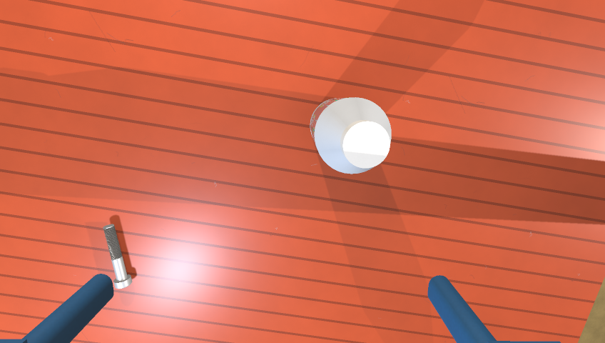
Q: What is the full left/right, up/down, forward/back move of the jaws toward the bottle (mm)? No need to be exact. Reply in plain English.
A: To land the fingertips on the bottle, translate the gripper 44 mm right, 36 mm up and 106 mm forward.
Q: left or right for the bolt
Reply in plain English.
A: Relative to the gripper, the bolt is on the left.
Q: The point at (89, 2) closer than 700 mm to the fingertips? Yes or no?
A: yes
Q: How far are the fingers' ends from the point at (249, 119) (mm)? No need to be exact. Reply in plain English.
A: The Euclidean distance from the gripper fingertips to the point at (249, 119) is 271 mm.
Q: Say whether the point at (170, 136) is less than 200 mm from the pincer tips. Yes or no?
A: no
